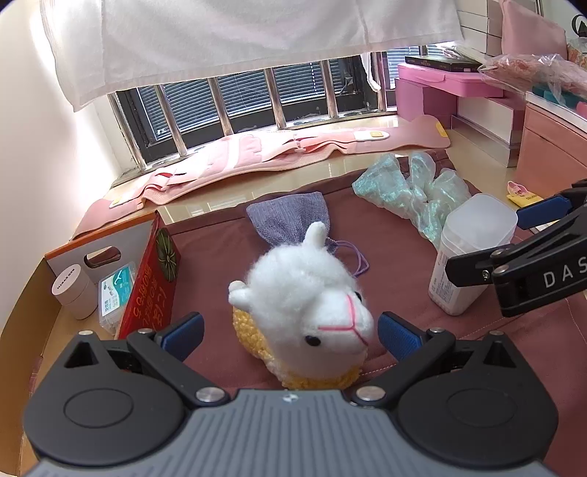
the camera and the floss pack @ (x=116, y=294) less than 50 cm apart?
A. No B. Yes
B. Yes
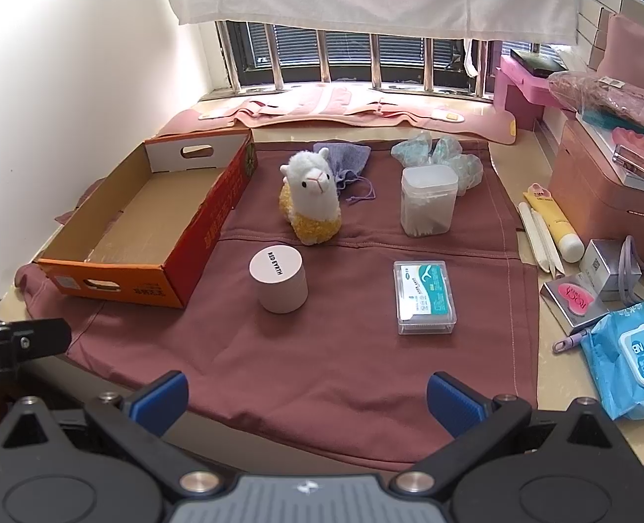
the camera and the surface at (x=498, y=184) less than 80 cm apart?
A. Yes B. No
A. Yes
